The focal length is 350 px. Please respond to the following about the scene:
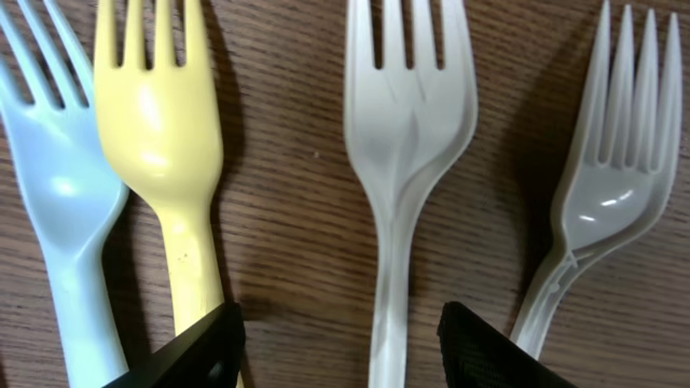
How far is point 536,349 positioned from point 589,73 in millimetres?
83

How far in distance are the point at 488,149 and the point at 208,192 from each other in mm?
73

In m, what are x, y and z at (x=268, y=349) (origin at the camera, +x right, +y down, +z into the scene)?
(-0.024, 0.047, 0.107)

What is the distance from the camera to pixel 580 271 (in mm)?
100

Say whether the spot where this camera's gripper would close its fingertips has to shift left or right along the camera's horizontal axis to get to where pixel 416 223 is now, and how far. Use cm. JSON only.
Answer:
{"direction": "right", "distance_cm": 2.1}

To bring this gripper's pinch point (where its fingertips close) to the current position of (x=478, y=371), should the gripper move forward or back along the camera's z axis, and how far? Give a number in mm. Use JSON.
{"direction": "back", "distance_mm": 24}

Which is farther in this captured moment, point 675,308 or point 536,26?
point 675,308

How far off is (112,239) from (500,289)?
112 millimetres

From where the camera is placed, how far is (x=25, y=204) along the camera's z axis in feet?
0.271

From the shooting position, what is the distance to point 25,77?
0.266 ft

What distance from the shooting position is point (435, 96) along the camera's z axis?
0.246ft

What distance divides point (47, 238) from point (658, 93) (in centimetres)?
15.6

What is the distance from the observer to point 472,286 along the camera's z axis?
0.345ft

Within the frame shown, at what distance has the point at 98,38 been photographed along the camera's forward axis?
73 millimetres

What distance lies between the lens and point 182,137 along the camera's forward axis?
76 millimetres

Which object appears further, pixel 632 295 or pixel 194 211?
pixel 632 295

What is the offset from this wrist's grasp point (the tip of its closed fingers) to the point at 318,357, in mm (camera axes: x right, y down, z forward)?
(-7, 17, 14)

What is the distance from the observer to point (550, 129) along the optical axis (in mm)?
92

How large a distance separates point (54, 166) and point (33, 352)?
62 mm

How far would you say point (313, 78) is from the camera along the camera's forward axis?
85 millimetres

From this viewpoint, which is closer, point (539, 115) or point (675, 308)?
point (539, 115)

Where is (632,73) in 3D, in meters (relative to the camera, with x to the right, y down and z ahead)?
(0.070, -0.030, 0.085)

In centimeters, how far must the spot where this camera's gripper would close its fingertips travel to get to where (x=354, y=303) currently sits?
1.0

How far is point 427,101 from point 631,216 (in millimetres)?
63

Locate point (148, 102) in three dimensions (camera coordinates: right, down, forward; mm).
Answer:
(-42, -20, 74)
